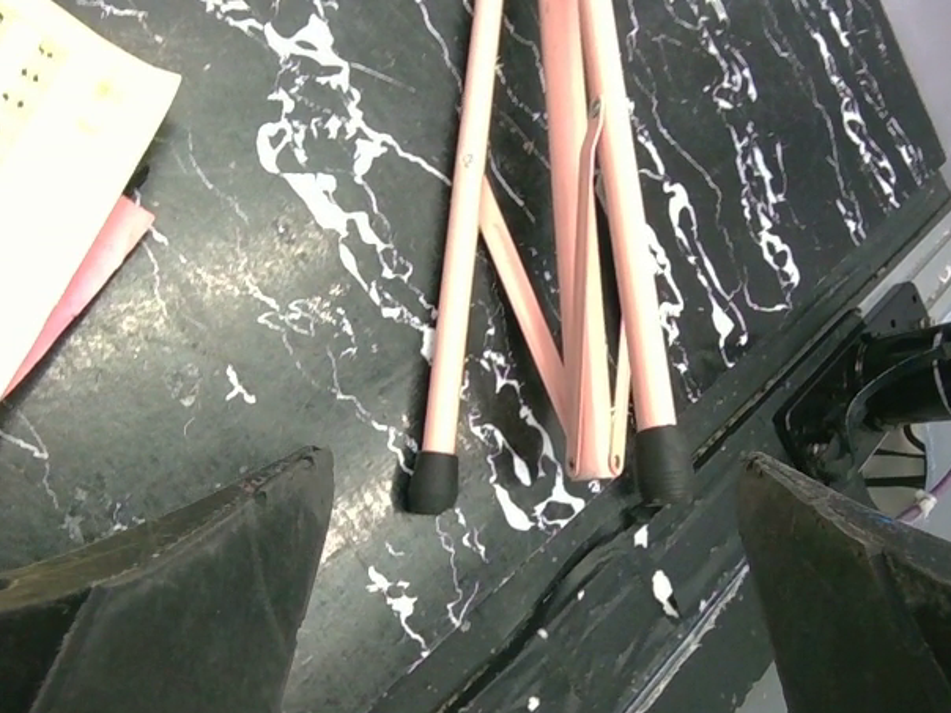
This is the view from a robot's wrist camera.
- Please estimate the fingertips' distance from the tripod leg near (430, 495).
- 135mm
